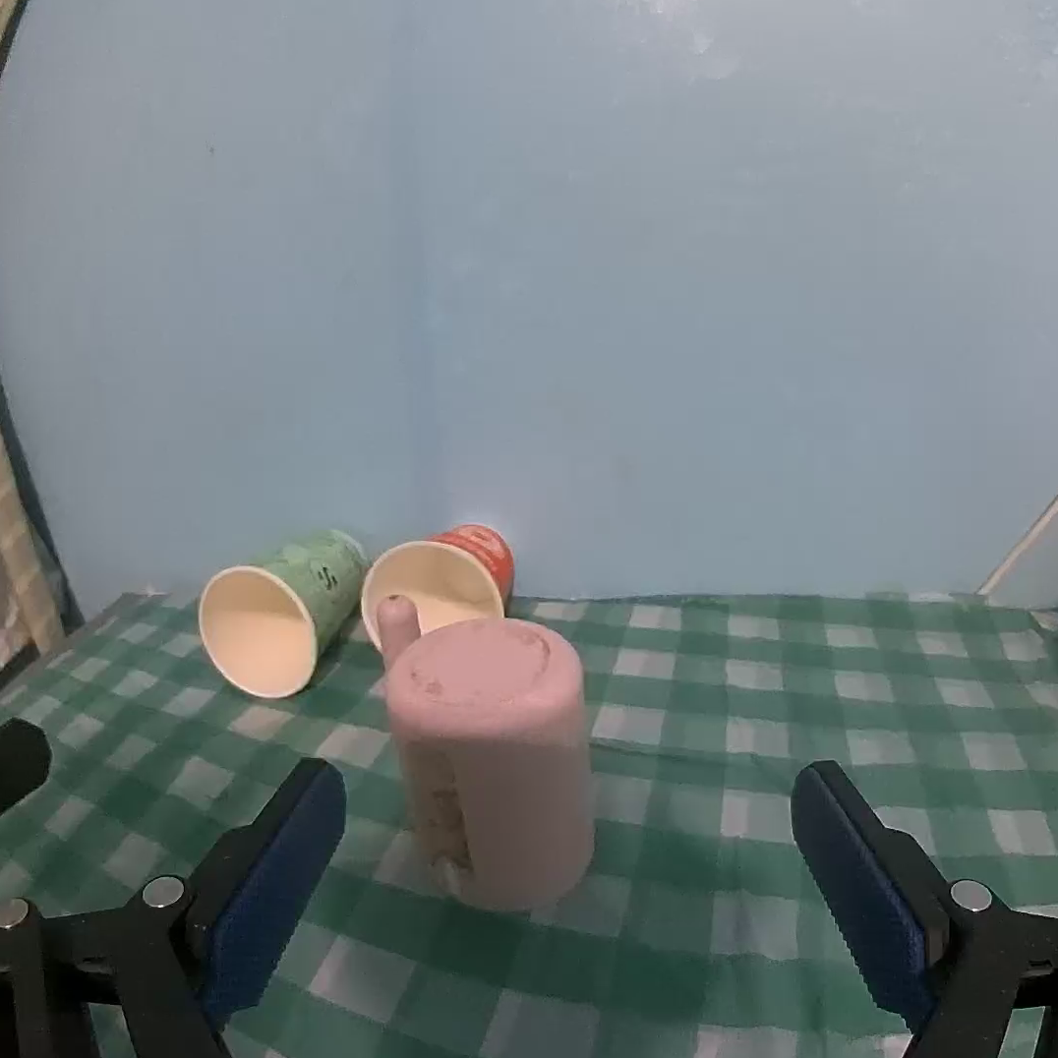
If a spotlight sweeping sideways lit the pink bottle seen at x=482, y=697 first and then the green paper cup, which way was it moving, right or left?

left

Panning which way, right or left, would be sensible if you want the green paper cup centred in the shot?

left

Of the green paper cup and the pink bottle seen at x=482, y=697, is the pink bottle seen at x=482, y=697 the one that isn't nearer the camera?

no

